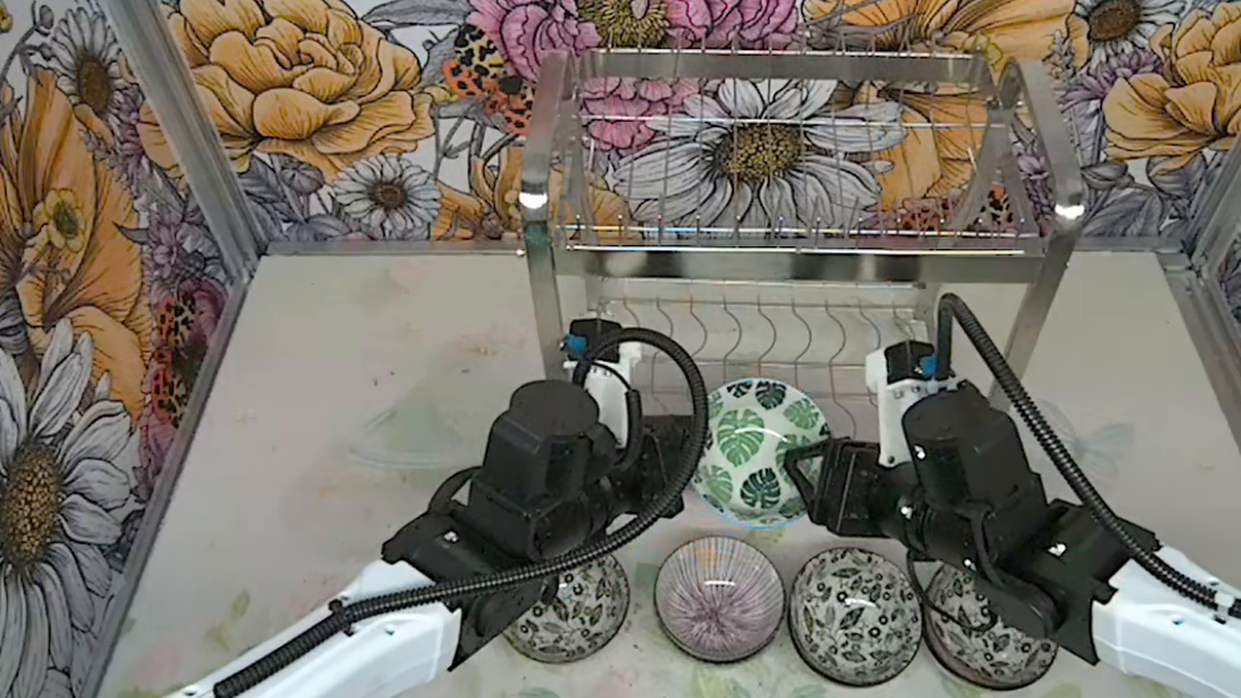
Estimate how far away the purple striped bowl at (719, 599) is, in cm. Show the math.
Opposite edges: (673, 645), (765, 553)
Actual span ≈ 11.3 cm
Span in pixels = √((765 - 673)² + (645 - 553)²) = 130 px
Focal length ≈ 1010 px
Depth = focal length · actual span / span in pixels = 1010 · 11.3 / 130 = 87.8 cm
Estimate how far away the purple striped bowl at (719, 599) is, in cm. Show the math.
Opposite edges: (671, 551), (767, 647)
Actual span ≈ 11.7 cm
Span in pixels = √((767 - 671)² + (647 - 551)²) = 136 px
Depth = focal length · actual span / span in pixels = 1010 · 11.7 / 136 = 86.9 cm
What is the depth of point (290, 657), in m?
0.503
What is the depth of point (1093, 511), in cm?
54.7
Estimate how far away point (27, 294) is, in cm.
85.0
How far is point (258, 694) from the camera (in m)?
0.481
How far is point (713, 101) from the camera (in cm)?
111.0
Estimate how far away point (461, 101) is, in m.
1.102
